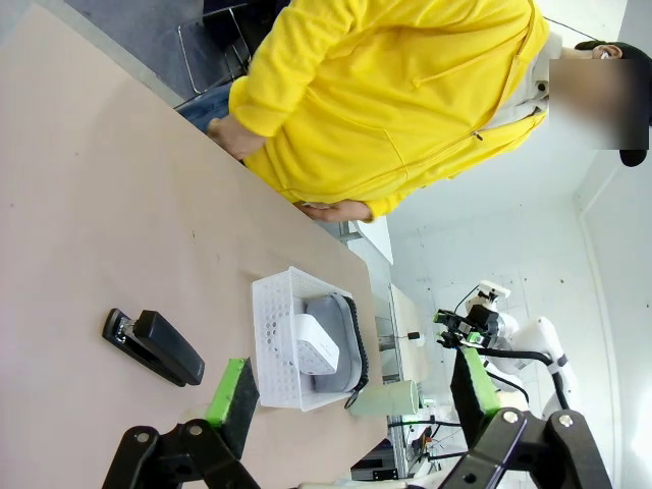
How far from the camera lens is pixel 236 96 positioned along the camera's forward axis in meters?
0.579

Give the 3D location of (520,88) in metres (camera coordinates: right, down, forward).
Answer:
(0.355, -0.297, 0.568)

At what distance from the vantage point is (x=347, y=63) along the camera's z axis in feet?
1.856

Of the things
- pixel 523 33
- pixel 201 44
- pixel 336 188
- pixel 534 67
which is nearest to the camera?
pixel 523 33

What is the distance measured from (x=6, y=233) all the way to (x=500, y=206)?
3539mm

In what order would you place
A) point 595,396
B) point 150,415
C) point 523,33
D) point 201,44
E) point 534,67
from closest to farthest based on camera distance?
point 150,415, point 523,33, point 534,67, point 201,44, point 595,396

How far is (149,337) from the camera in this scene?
0.944 ft

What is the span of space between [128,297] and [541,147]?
3.046 meters

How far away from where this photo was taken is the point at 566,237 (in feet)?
9.711

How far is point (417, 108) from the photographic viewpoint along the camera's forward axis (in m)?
0.599

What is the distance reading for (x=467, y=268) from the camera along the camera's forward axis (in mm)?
3227

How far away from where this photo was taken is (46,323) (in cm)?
24.6

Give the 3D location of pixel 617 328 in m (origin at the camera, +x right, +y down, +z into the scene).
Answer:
(2.511, 0.674, 2.432)

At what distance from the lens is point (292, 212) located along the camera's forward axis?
0.773 m

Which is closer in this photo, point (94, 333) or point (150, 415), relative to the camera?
point (94, 333)

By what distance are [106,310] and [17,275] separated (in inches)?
3.97

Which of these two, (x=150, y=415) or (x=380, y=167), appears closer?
(x=150, y=415)

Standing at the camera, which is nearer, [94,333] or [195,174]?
[94,333]

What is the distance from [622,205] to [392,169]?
9.490 feet

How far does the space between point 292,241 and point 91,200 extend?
0.461 metres

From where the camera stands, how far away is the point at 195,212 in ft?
1.557

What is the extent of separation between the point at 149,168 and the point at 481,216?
3.397 meters

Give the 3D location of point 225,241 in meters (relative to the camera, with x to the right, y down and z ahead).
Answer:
(-0.147, -0.012, 0.529)
